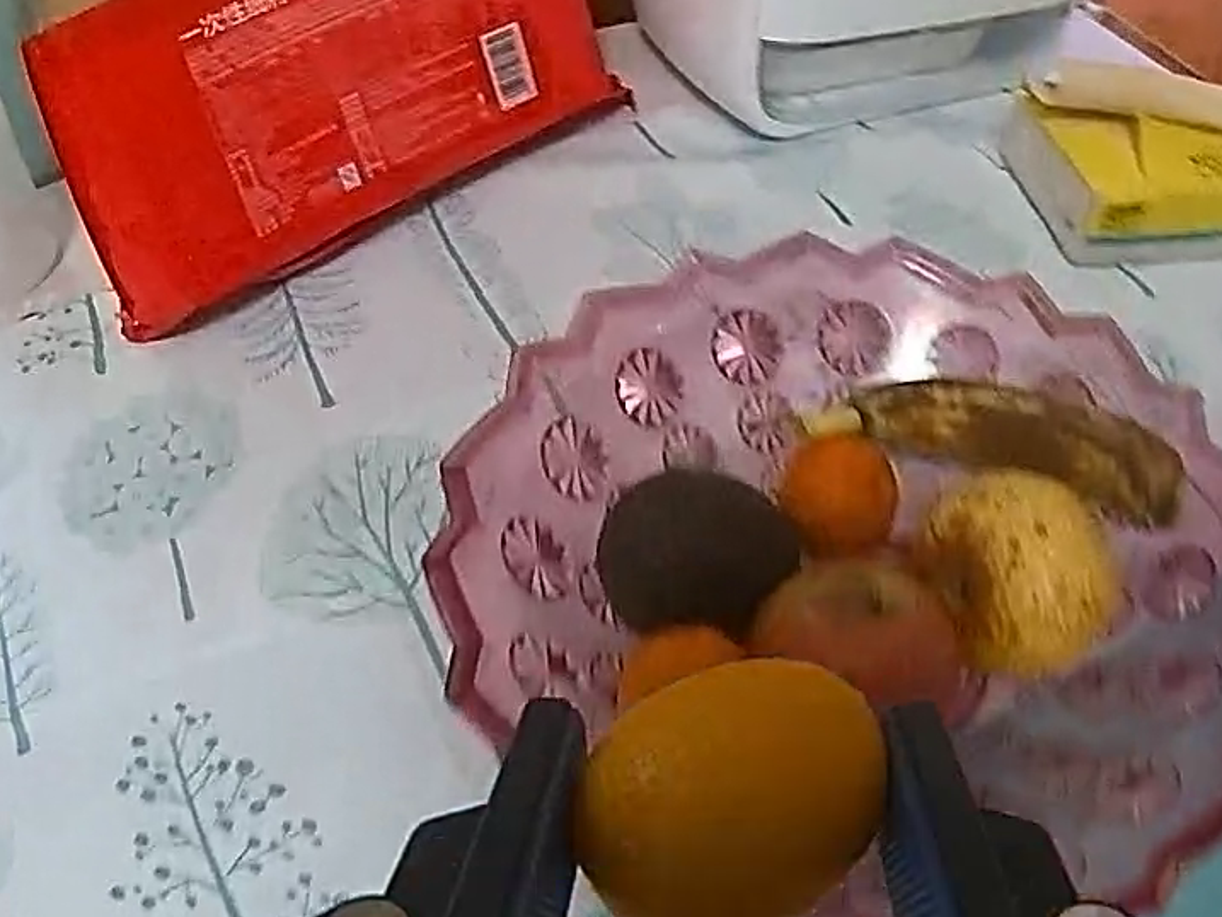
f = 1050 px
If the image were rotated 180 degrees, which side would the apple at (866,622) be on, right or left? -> left
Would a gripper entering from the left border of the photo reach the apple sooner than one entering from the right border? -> no
